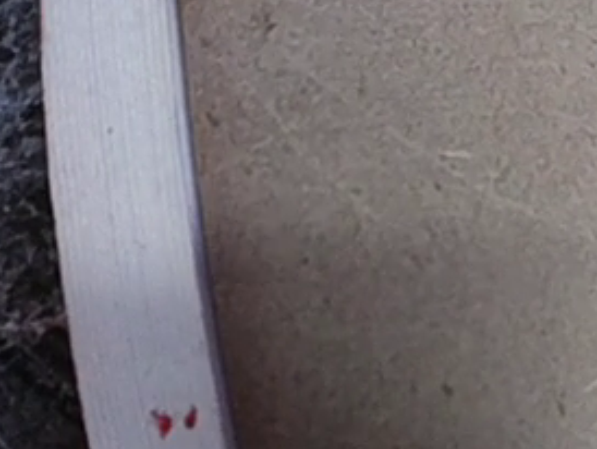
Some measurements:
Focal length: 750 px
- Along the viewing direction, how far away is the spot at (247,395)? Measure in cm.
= 9.5
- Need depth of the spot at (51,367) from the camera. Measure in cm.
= 9.8
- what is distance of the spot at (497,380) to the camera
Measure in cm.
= 9.9
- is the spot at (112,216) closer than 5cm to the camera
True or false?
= False
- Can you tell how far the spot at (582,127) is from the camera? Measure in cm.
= 10.6
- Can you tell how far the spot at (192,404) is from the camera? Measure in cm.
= 8.5
